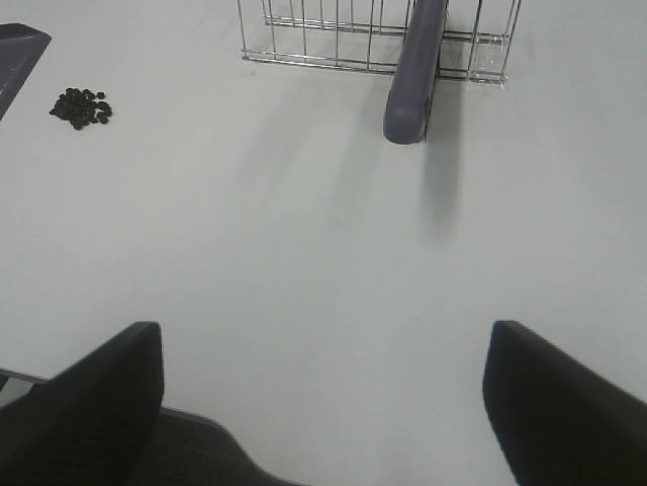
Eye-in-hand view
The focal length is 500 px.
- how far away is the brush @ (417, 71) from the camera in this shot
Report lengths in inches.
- 13.7 inches from the camera.
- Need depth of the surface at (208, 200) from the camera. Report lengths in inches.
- It's about 17.9 inches away.
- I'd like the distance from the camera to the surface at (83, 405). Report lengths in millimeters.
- It's about 83 millimeters away.
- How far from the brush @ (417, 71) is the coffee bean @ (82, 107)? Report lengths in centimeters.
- Looks like 37.0 centimeters.
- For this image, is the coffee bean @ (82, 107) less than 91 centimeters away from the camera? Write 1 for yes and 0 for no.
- 1
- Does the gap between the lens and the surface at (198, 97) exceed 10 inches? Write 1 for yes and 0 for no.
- 1
